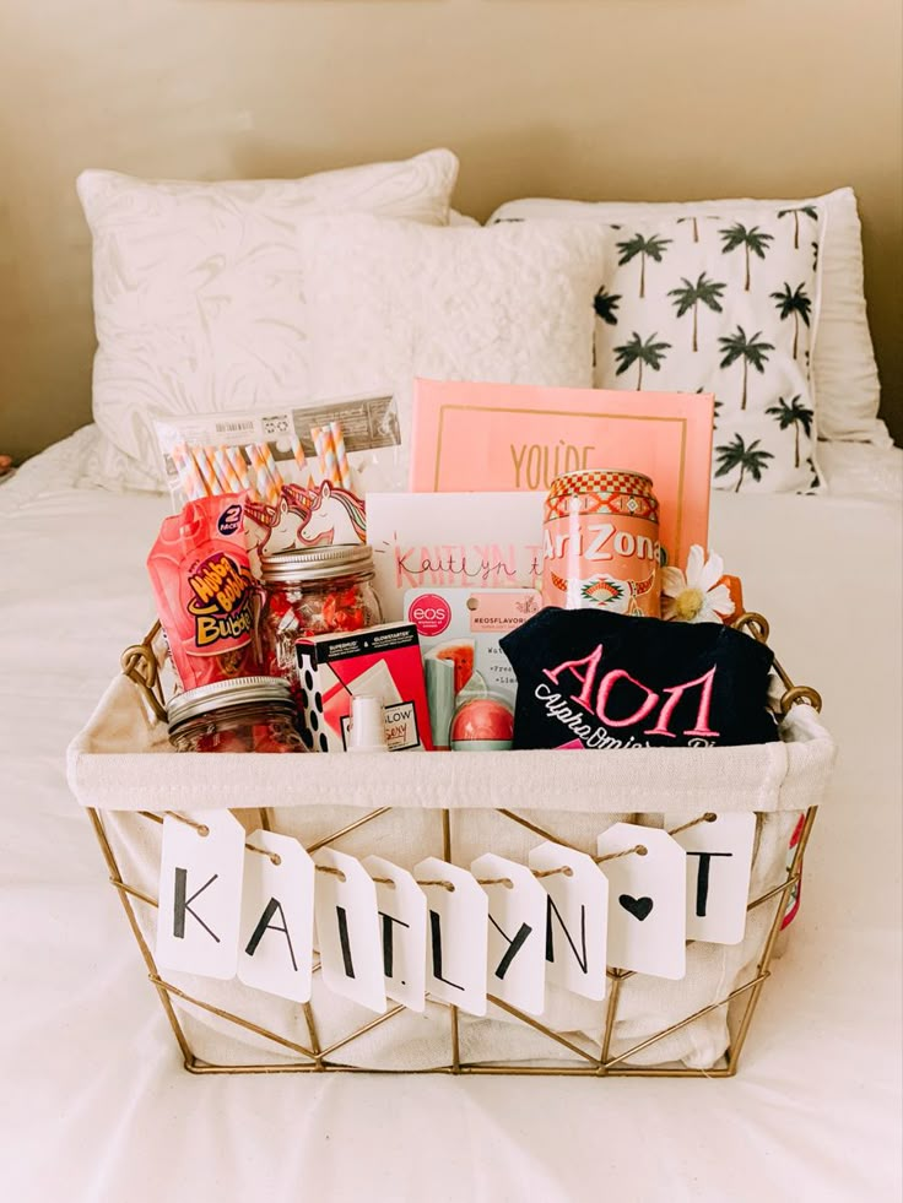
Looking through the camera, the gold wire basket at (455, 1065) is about 72.6 cm away.
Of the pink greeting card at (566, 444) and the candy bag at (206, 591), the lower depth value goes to the candy bag.
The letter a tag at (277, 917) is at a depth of 67.7 cm.
